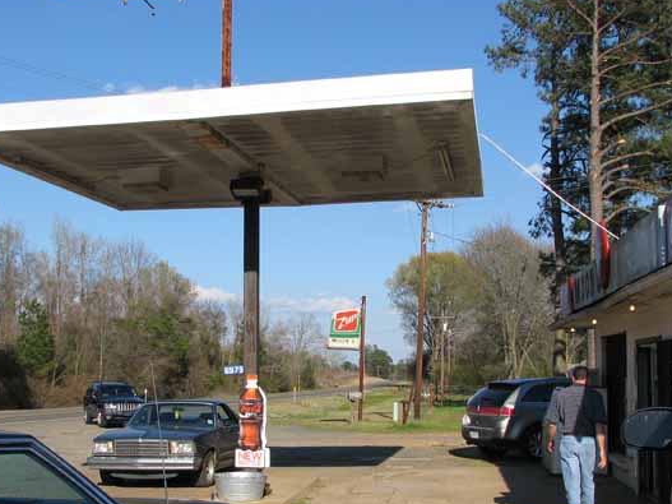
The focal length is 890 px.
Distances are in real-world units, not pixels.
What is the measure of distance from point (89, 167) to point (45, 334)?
178ft

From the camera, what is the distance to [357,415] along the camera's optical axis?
41179mm

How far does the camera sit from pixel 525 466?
56.6 feet

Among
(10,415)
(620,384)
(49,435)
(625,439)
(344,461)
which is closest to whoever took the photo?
(625,439)

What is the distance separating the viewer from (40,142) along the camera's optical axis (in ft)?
40.3

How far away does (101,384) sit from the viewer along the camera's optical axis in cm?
3559

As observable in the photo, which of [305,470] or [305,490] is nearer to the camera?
[305,490]

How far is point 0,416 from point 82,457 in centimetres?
2341

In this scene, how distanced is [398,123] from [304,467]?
8478 millimetres

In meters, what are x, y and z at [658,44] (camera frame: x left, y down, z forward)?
(-9.96, -6.41, 27.67)

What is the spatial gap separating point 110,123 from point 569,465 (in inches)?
270

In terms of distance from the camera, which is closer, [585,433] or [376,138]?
[585,433]

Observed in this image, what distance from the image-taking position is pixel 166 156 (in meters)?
13.2

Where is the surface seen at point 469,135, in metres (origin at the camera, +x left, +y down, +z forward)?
(-1.79, -1.55, 11.98)

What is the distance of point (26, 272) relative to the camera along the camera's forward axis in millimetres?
69757

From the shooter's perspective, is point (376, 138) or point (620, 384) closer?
point (376, 138)

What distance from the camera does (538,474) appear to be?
15.7 m

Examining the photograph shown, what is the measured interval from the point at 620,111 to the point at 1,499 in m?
27.6

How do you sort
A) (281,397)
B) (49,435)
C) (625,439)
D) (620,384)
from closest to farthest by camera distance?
(625,439) → (620,384) → (49,435) → (281,397)

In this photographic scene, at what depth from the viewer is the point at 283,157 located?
43.3ft

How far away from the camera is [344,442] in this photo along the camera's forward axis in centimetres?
2572

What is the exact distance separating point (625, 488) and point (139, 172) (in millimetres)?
8952

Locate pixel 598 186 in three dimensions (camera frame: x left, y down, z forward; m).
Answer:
(-8.23, -2.03, 27.89)
